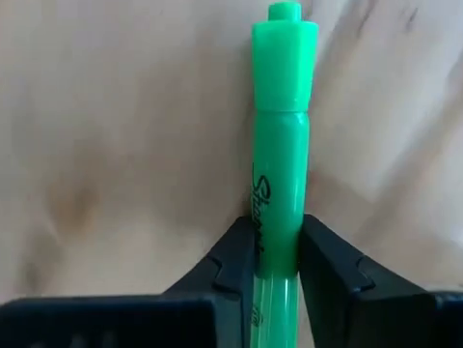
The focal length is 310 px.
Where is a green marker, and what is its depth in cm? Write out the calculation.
Pixel: (284, 37)
Endpoints: (252, 174), (305, 175)
Apparent size = √((305 - 252)² + (175 - 174)²) = 53 px
True size ≈ 1.5 cm
Distance from the camera = focal length × true size / apparent size = 310 × 1.5 / 53 = 8.8 cm
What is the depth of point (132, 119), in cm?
9.4
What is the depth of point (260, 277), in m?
0.097
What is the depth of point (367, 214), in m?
0.112
